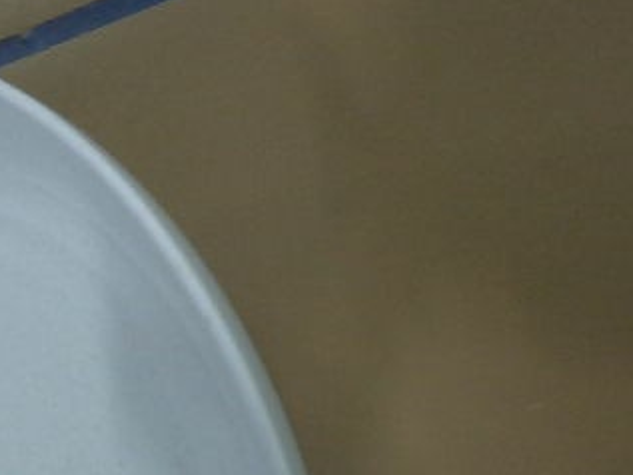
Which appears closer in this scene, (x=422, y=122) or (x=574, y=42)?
(x=574, y=42)

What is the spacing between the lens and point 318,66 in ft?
0.907

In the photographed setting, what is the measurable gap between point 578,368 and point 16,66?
22.6 cm

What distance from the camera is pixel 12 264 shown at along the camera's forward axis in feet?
0.622

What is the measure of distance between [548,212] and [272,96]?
0.091 m

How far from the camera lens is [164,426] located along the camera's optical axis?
6.96 inches

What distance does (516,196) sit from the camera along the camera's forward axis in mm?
252

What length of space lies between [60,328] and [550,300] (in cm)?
13.1

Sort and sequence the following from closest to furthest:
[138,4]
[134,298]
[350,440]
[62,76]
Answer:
[134,298]
[350,440]
[138,4]
[62,76]

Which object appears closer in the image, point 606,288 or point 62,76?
point 606,288

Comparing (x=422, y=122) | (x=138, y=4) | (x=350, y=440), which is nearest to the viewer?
(x=422, y=122)

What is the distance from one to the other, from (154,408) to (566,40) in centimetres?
14.3

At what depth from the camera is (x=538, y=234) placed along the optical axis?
0.251m

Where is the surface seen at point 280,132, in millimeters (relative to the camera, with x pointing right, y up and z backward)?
(-11, 33, -285)

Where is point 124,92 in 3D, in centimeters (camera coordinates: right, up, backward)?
(-6.6, 5.0, -31.4)

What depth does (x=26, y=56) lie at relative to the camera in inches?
13.29

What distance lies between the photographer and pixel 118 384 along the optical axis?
0.590 ft

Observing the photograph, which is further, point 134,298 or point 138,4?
point 138,4

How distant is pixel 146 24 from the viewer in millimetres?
307

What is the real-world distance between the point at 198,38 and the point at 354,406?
12.6cm

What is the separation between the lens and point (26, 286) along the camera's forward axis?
0.618 ft

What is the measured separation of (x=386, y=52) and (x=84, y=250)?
0.397 ft

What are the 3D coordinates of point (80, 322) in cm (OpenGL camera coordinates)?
(-4.7, -1.7, -18.3)
